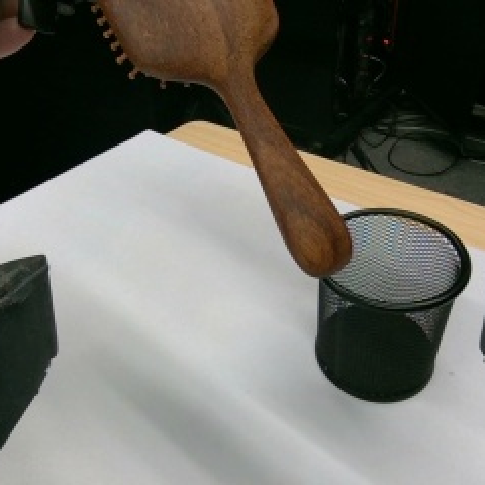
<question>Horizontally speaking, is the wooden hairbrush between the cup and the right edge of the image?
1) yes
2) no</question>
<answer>2) no</answer>
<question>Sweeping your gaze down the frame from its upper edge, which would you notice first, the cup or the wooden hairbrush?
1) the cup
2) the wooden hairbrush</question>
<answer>2) the wooden hairbrush</answer>
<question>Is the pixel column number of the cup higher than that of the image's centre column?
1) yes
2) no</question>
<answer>1) yes</answer>
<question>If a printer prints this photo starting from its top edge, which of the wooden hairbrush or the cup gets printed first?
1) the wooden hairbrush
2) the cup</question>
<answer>1) the wooden hairbrush</answer>
